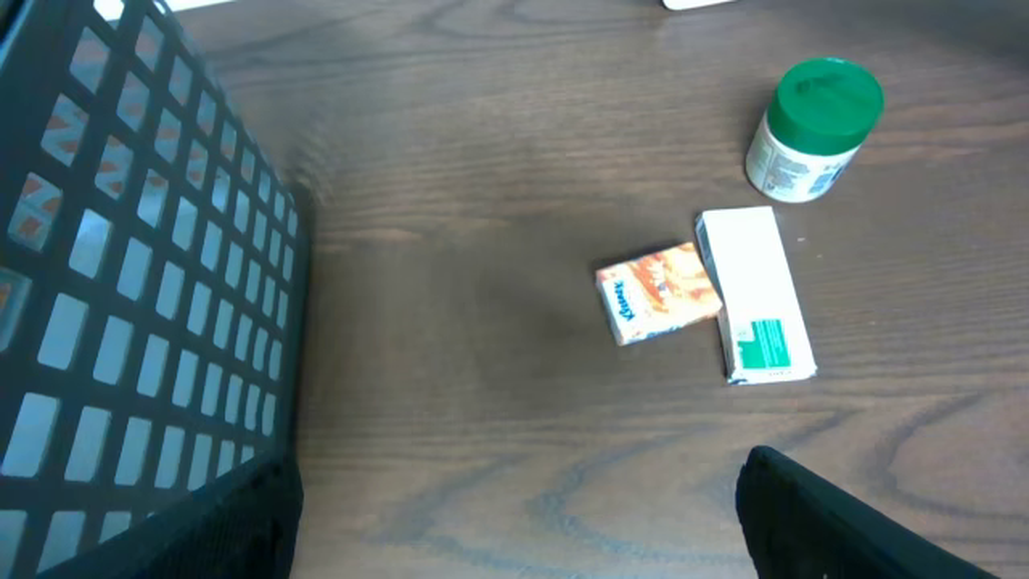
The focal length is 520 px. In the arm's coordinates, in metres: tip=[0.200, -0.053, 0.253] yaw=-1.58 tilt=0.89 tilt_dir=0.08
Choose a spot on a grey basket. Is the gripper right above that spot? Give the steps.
Grey basket: pixel (155, 246)
Where the gripper would land: (557, 514)
Gap right in the picture ≈ -0.176 m
Gap up in the picture ≈ 0.106 m
Picture right, in the arm's axes = (cos(yaw), sin(yaw)) = (cos(-1.58), sin(-1.58)) = (-0.009, -1.000)
Picture up, in the arm's axes = (-sin(yaw), cos(yaw)) = (1.000, -0.009)
Move = gap right · picture right + gap up · picture up = -0.176 · (-0.009, -1.000) + 0.106 · (1.000, -0.009) = (0.108, 0.175) m
Goal = tip + move = (0.200, -0.053) + (0.108, 0.175) = (0.308, 0.122) m
Length of the move = √(0.108² + 0.175²) = 0.206 m
Lined up (within 0.02 m)? 0.206 ≥ 0.02, so no
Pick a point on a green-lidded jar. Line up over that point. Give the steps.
Green-lidded jar: pixel (827, 105)
Where the gripper would land: (557, 514)
Gap right in the picture ≈ 0.184 m
Gap up in the picture ≈ 0.245 m
Picture right, in the arm's axes = (cos(yaw), sin(yaw)) = (cos(-1.58), sin(-1.58)) = (-0.009, -1.000)
Picture up, in the arm's axes = (-sin(yaw), cos(yaw)) = (1.000, -0.009)
Move = gap right · picture right + gap up · picture up = 0.184 · (-0.009, -1.000) + 0.245 · (1.000, -0.009) = (0.243, -0.186) m
Goal = tip + move = (0.200, -0.053) + (0.243, -0.186) = (0.443, -0.239) m
Length of the move = √(0.243² + (-0.186)²) = 0.306 m
Lined up before moving (within 0.02 m)? 0.306 ≥ 0.02, so no
